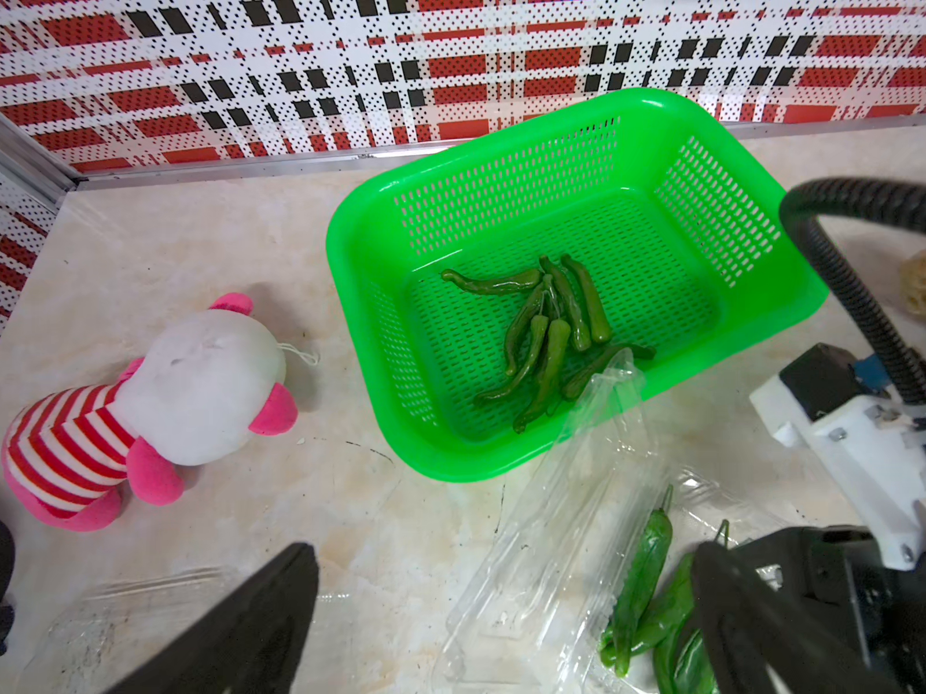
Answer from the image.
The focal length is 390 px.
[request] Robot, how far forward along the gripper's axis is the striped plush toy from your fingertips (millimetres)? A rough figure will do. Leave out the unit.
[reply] 182
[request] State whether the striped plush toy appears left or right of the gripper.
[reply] left
